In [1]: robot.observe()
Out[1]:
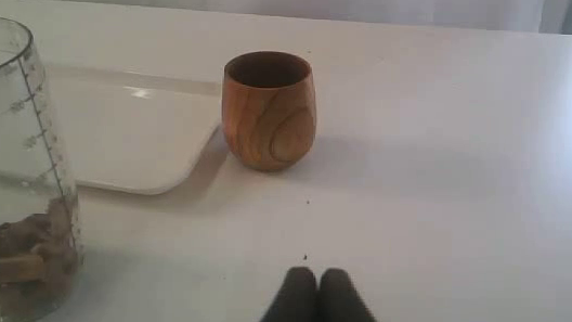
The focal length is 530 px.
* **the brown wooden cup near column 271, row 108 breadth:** 3 in.
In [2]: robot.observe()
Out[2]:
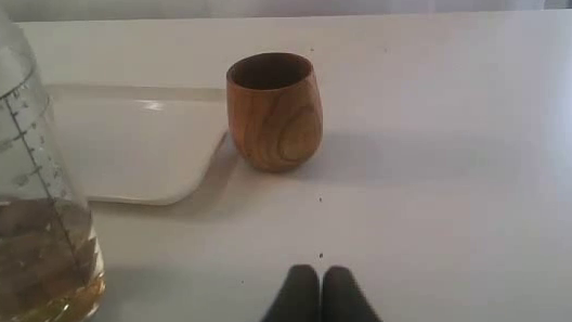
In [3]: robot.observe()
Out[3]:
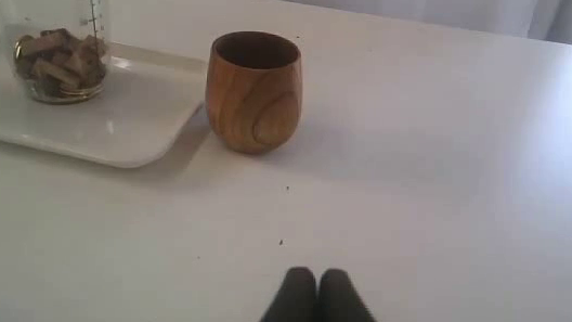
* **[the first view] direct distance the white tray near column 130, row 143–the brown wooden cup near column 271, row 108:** 6 in.
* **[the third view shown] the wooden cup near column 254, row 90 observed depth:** 15 in.
